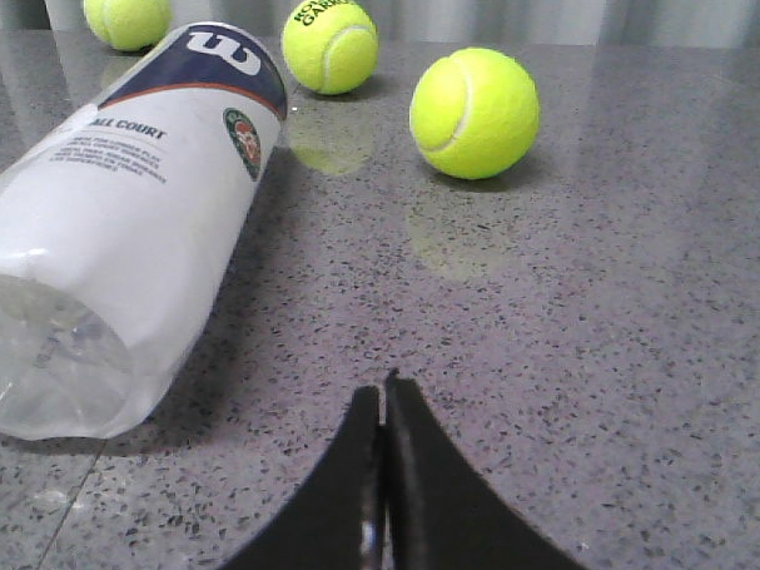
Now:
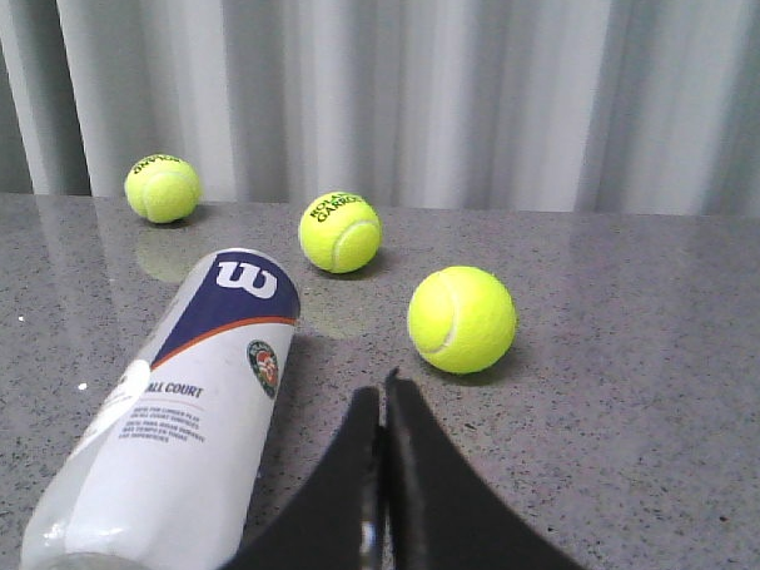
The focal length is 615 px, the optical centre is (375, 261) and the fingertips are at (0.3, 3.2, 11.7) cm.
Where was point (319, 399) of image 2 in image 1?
[306, 203]
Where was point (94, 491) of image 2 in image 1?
[11, 209]
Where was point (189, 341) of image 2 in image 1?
[150, 89]
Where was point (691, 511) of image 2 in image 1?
[752, 302]
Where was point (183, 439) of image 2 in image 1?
[137, 173]
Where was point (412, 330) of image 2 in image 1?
[415, 124]
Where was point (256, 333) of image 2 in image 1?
[234, 102]
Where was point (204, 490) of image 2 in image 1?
[164, 230]
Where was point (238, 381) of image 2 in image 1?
[211, 141]
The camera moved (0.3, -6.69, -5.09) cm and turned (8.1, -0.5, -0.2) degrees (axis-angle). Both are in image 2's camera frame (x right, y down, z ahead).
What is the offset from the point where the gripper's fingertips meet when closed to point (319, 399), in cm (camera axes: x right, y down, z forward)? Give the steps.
Match in image 1: (306, 203)
Lens distortion: small
Without the rotation = (306, 203) rotated by (-8.1, 0.5, 0.2) degrees = (312, 290)
Disparity in y = 290 - 399 = -109 px
Pixels from centre = 290 - 261 = 29 px
Depth = (focal length · move down - pixels from centre · move ahead) / disparity = (615 · (-6.69) - 29 · (-5.09)) / (-109) = (-4114.35 - (-147.61)) / (-109) = -3966.74 / (-109) = 36.4 cm
Right of the camera = (x - centre x) · depth / focal length = (319 - 375) · 36.4 / 615 = -3.3 cm
Down from the camera = (y - centre y) · depth / focal length = (399 - 261) · 36.4 / 615 = 8.2 cm
From the fingertips = (right, down, depth) - fingertips = (-3.3, 8.2, 36.4) - (0.3, 3.2, 11.7) = (-3.6, 5.0, 24.7) cm
Would closing now pinch that exact spot? no
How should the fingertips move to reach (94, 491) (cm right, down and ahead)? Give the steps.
Match in image 1: (11, 209)
Lens distortion: small
Without the rotation = (11, 209) rotated by (-8.1, 0.5, 0.2) degrees = (19, 295)
Disparity in y = 295 - 491 = -196 px
Pixels from centre = 295 - 261 = 34 px
Depth = (focal length · move down - pixels from centre · move ahead) / disparity = (615 · (-6.69) - 34 · (-5.09)) / (-196) = (-4114.35 - (-173.06)) / (-196) = -3941.29 / (-196) = 20.1 cm
Right of the camera = (x - centre x) · depth / focal length = (94 - 375) · 20.1 / 615 = -9.2 cm
Down from the camera = (y - centre y) · depth / focal length = (491 - 261) · 20.1 / 615 = 7.5 cm
From the fingertips = (right, down, depth) - fingertips = (-9.2, 7.5, 20.1) - (0.3, 3.2, 11.7) = (-9.5, 4.3, 8.4) cm
Would closing now pinch that exact spot? no
